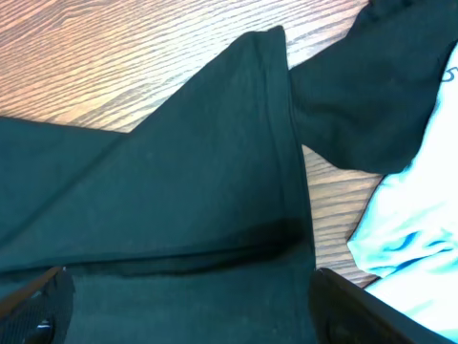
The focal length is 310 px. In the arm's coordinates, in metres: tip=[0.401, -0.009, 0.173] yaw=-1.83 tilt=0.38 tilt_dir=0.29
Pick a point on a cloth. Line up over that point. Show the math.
Cloth: pixel (423, 243)
Going straight down, the gripper lands at: (232, 189)
Offset right in the picture ≈ 0.143 m
Offset up in the picture ≈ -0.033 m
Picture right, in the arm's axes = (cos(yaw), sin(yaw)) = (cos(-1.83), sin(-1.83)) = (-0.256, -0.967)
Picture up, in the arm's axes = (-sin(yaw), cos(yaw)) = (0.967, -0.256)
Move = offset right * picture right + offset up * picture up = 0.143 * (-0.256, -0.967) + (-0.033) * (0.967, -0.256) = (-0.069, -0.130) m
New position = tip + move = (0.401, -0.009) + (-0.069, -0.130) = (0.332, -0.139) m
Distance to move = sqrt((-0.069)^2 + (-0.130)^2) = 0.147 m
Lined up to begin with (within 0.02 m)? 0.147 >= 0.02, so no
